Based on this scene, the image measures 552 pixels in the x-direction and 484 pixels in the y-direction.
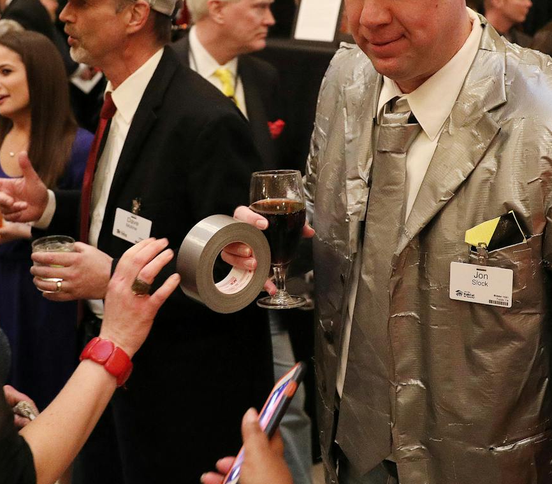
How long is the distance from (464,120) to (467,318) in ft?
1.04

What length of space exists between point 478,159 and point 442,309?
0.24 m

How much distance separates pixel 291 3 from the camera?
6417 mm

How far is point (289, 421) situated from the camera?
10.8ft

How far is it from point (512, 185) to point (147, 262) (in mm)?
638

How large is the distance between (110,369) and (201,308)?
2.33ft

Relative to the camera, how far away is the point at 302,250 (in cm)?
210

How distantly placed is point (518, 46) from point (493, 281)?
418mm

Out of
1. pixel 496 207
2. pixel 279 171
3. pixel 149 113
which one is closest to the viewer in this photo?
pixel 496 207

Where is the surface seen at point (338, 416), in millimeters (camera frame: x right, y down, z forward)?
(114, 321, 1732)

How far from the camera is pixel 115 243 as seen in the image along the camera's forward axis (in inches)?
90.0

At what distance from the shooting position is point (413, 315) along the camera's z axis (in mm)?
1522

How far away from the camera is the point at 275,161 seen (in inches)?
146

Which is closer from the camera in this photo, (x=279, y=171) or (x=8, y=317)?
(x=279, y=171)

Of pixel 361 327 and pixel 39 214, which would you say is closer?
pixel 361 327

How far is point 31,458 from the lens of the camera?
1.36m

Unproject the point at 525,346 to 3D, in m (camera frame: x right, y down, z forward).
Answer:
(0.39, 0.16, 1.47)

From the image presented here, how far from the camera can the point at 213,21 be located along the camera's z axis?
12.1 feet

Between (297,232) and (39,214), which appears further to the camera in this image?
(39,214)

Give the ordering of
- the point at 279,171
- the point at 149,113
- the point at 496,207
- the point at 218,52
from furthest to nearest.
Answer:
the point at 218,52
the point at 149,113
the point at 279,171
the point at 496,207

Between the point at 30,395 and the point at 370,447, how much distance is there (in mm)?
1720

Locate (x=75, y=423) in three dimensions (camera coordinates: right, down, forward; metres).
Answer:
(-0.32, 0.29, 1.49)

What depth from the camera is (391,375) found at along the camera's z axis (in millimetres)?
1557
